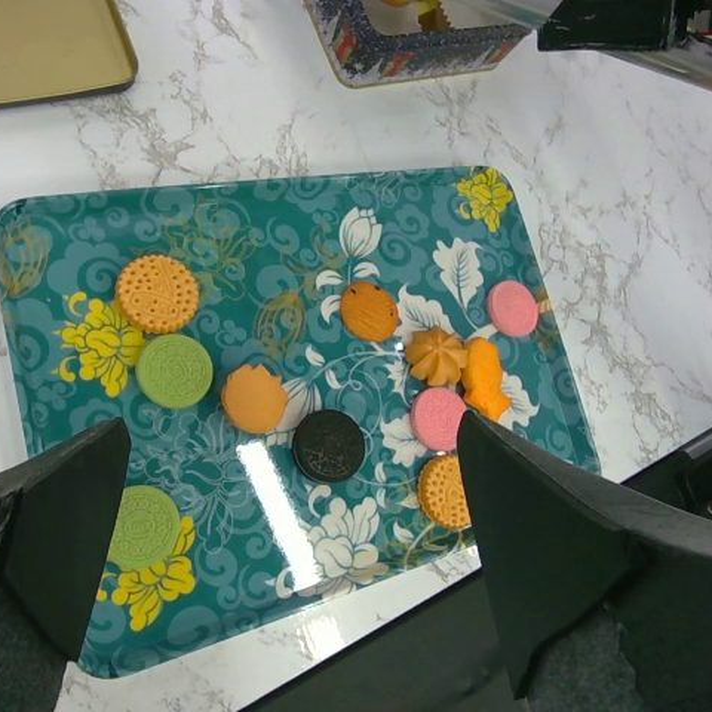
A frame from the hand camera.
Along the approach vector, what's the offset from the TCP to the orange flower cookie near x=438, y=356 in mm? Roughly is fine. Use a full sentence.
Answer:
Looking down the gripper's axis, the fingertips are behind the orange flower cookie near x=438, y=356 by 168 millimetres.
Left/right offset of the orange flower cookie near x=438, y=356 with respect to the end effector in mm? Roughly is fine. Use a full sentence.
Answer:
Measured left/right from the fingertips, the orange flower cookie near x=438, y=356 sits 97 millimetres right.
